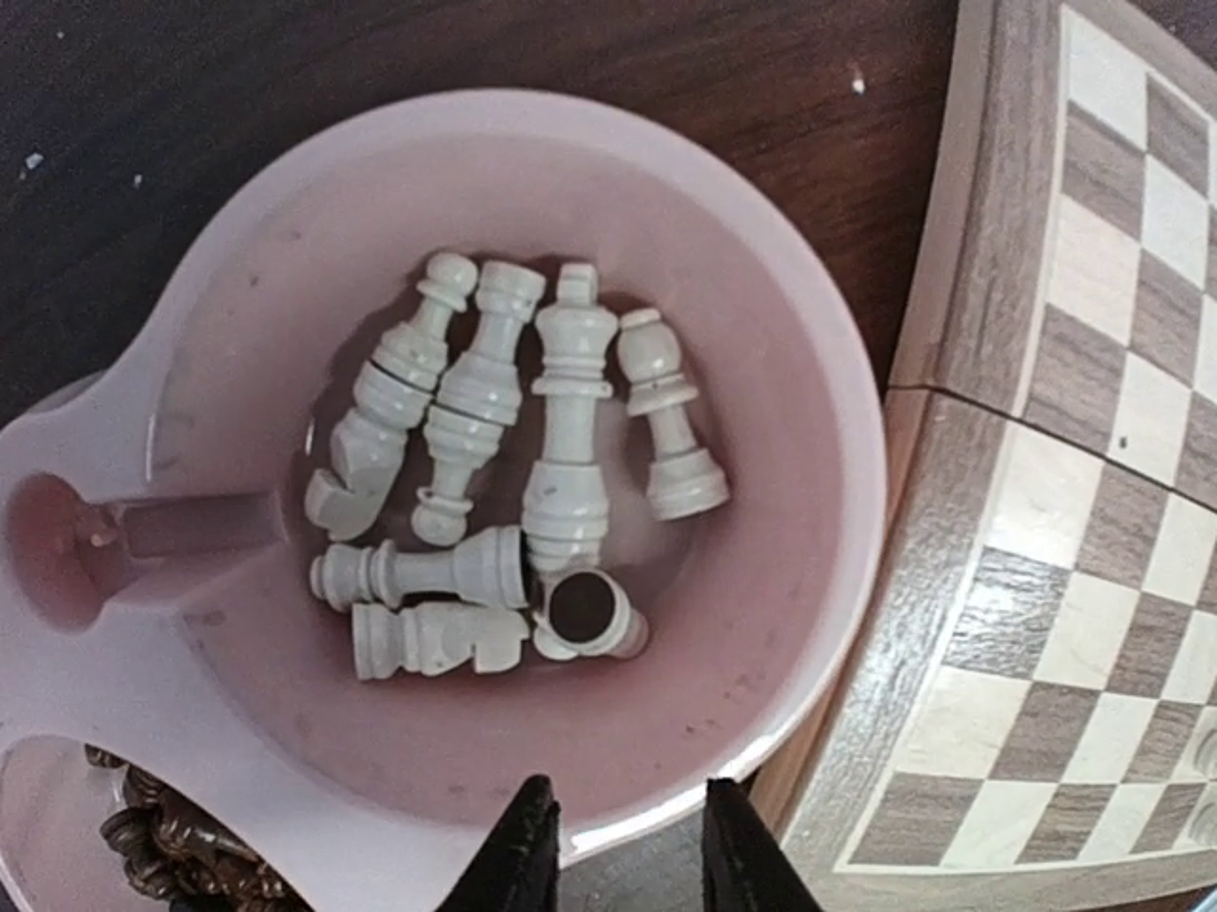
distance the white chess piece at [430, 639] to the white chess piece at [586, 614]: 3.5 cm
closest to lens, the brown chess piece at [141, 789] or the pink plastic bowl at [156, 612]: the pink plastic bowl
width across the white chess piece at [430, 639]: 1.5 cm
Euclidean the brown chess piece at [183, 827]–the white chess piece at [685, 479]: 15.5 cm
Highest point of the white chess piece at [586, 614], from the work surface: 3.5 cm
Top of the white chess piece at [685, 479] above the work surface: 2.5 cm
